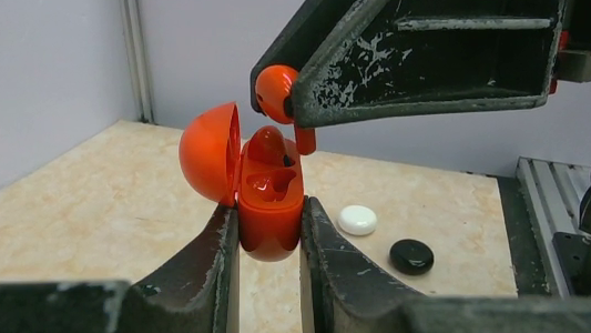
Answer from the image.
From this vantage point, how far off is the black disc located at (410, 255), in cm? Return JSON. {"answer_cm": 48}
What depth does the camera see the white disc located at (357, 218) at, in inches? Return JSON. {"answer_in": 22}
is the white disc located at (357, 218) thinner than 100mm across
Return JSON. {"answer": true}
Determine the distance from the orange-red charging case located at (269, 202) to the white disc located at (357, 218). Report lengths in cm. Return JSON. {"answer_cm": 44}
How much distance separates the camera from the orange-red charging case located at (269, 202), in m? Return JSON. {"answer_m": 0.13}
